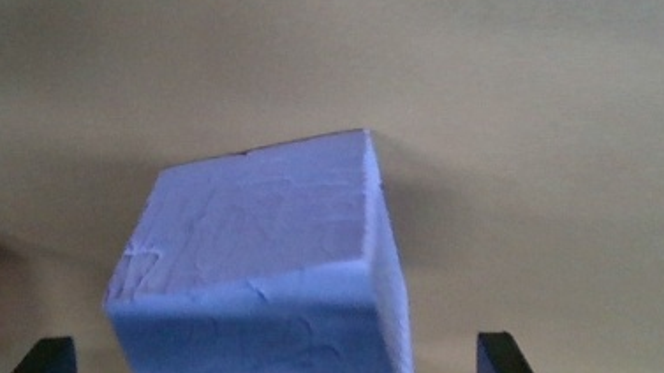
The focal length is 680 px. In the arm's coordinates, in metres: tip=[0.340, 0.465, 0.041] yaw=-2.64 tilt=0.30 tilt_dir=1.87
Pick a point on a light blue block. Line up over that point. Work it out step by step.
Light blue block: pixel (256, 299)
Spot straight below the gripper: (280, 343)
Error right in the picture ≈ -0.001 m
Error up in the picture ≈ 0.029 m
Picture right, in the arm's axes = (cos(yaw), sin(yaw)) = (cos(-2.64), sin(-2.64)) = (-0.877, -0.481)
Picture up, in the arm's axes = (-sin(yaw), cos(yaw)) = (0.481, -0.877)
Move = error right * picture right + error up * picture up = -0.001 * (-0.877, -0.481) + 0.029 * (0.481, -0.877) = (0.015, -0.025) m
New position = tip + move = (0.340, 0.465) + (0.015, -0.025) = (0.355, 0.440) m
Length of the move = sqrt(0.015^2 + (-0.025)^2) = 0.029 m
Lined up before moving (within 0.02 m)? 0.029 >= 0.02, so no
